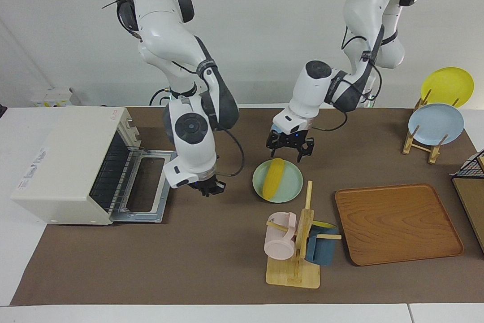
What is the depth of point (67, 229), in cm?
89.5
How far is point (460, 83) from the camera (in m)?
1.09
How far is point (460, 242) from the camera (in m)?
0.89
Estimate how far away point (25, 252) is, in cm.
85.6
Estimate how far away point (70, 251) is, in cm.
85.9
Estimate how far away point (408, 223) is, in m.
0.93
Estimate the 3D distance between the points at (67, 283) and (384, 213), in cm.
101.0
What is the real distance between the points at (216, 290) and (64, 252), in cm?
49.4
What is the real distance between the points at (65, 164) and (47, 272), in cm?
32.6
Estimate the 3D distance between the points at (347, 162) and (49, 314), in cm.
104.8
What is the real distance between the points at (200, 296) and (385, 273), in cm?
55.4
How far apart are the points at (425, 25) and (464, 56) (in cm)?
40.3
